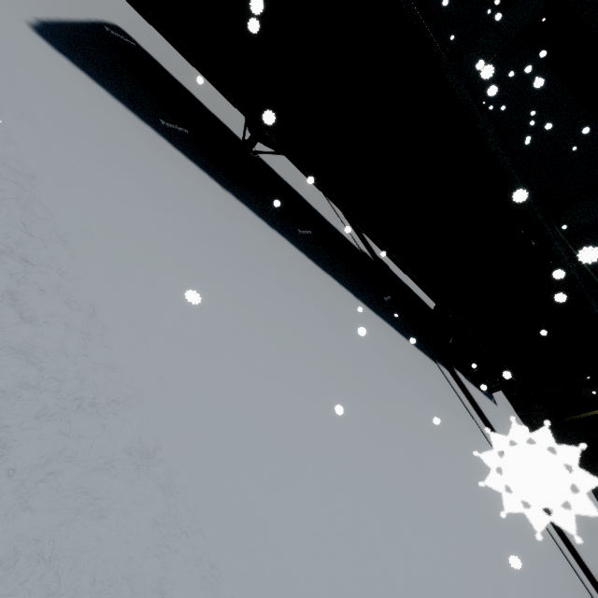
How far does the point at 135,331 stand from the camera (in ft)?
10.7

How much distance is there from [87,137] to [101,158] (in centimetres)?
37

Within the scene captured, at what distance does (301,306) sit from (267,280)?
0.85 meters

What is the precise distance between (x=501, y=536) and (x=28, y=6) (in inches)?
529

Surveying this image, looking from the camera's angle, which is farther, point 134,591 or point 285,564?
point 285,564

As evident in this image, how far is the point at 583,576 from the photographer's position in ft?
27.9

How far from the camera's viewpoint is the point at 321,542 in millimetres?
3504

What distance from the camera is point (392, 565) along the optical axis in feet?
13.3

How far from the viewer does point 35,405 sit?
229 centimetres

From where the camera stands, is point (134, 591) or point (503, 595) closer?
point (134, 591)

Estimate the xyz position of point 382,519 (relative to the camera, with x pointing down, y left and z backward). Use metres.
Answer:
(3.22, -1.22, -4.37)

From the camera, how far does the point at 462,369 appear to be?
382 inches

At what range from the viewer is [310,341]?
541 centimetres

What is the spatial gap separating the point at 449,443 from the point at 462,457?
0.54 meters

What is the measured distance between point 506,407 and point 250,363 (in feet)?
47.5

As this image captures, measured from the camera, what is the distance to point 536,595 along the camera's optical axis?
249 inches

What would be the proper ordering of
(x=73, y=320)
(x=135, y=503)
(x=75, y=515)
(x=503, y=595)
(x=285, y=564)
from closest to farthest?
(x=75, y=515) → (x=135, y=503) → (x=73, y=320) → (x=285, y=564) → (x=503, y=595)

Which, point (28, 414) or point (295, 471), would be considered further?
point (295, 471)

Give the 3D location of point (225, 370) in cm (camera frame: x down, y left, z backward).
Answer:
(91, 94, -381)

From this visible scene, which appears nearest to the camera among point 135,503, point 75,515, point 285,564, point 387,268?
point 75,515

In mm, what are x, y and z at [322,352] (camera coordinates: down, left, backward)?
(990, -439, -5508)

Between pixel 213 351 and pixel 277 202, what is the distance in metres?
3.48

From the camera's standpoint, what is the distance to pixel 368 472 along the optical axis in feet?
15.3
